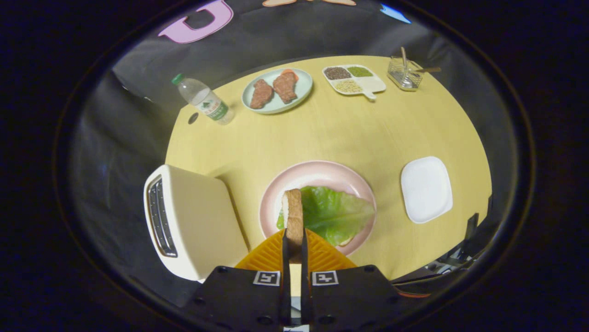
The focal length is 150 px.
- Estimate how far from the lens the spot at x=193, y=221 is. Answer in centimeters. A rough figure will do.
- ~18 cm.
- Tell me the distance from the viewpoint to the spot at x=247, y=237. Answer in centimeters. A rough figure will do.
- ~29 cm.
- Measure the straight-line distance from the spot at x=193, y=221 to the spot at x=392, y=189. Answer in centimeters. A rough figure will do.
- ~36 cm.
